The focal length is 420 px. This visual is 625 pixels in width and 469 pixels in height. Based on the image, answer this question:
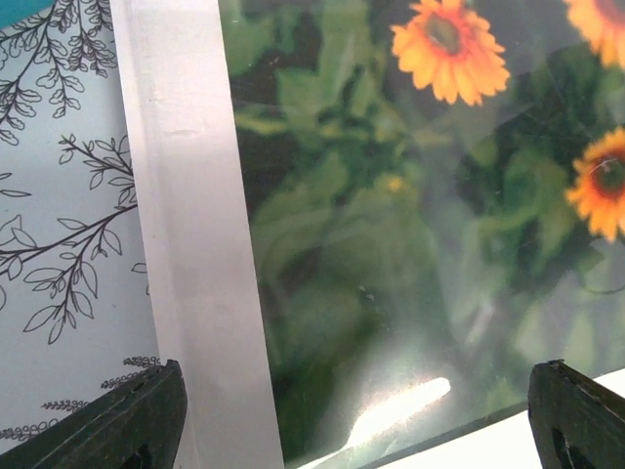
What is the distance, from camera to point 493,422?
0.135 meters

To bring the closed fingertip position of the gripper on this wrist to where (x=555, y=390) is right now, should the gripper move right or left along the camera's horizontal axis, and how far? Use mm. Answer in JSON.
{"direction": "right", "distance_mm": 38}

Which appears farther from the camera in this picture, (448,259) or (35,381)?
(448,259)

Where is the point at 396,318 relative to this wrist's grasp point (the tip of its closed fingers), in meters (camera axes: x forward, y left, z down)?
(0.031, -0.016, -0.009)

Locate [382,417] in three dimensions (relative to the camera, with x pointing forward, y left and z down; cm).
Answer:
(12.3, -2.1, 5.4)

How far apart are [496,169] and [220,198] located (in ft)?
0.301

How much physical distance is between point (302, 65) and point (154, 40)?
1.51 inches

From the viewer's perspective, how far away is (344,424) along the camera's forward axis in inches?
4.69

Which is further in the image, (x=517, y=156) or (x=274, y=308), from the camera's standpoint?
(x=517, y=156)

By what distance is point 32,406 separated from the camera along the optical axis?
4.03 inches

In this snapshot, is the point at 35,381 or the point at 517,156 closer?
the point at 35,381

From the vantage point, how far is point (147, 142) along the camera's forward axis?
0.356 feet

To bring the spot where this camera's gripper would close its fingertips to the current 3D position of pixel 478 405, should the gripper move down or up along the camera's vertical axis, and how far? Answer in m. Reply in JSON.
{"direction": "down", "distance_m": 0.022}

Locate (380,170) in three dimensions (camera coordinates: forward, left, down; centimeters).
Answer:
(12.5, -2.0, -1.9)

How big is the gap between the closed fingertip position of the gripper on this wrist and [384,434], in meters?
0.039

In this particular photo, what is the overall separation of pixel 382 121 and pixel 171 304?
78 mm

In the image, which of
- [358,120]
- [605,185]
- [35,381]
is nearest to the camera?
[35,381]

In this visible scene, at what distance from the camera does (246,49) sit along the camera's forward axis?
11.5 centimetres

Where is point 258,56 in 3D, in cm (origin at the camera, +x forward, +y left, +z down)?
(11.6, 1.5, -4.9)

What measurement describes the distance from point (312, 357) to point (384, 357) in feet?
0.073

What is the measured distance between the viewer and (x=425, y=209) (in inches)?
5.11

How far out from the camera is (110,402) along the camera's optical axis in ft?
0.247

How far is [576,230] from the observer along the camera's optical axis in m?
0.151

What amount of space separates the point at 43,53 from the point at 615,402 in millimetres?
140

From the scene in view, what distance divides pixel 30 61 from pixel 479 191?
0.424 ft

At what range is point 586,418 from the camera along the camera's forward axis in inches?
2.66

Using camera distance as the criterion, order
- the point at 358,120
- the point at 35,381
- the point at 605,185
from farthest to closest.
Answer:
the point at 605,185, the point at 358,120, the point at 35,381
